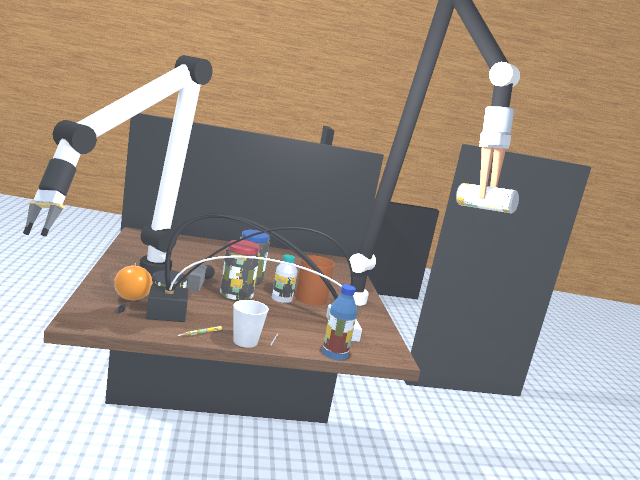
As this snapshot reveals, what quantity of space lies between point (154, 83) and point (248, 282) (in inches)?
20.81

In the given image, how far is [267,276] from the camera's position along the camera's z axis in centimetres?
165.3

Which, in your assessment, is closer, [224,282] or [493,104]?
[493,104]

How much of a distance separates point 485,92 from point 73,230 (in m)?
2.930

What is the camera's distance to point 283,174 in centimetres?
186.3

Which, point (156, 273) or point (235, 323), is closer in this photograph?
point (235, 323)

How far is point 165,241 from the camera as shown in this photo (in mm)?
1483

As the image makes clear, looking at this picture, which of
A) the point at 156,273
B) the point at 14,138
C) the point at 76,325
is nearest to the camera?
the point at 76,325

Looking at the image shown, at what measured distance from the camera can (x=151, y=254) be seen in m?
1.497

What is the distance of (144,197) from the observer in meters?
1.833

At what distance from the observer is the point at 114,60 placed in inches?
155.64

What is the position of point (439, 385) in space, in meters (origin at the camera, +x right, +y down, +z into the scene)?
(0.535, 0.651, 2.569)

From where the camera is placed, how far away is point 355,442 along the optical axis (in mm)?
2076

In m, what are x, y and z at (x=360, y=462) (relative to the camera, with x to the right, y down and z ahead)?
(0.139, 0.764, 1.971)

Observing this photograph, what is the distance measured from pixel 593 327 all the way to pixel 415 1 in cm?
245.1

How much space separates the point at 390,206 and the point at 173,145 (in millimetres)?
2148

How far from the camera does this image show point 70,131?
1246 mm

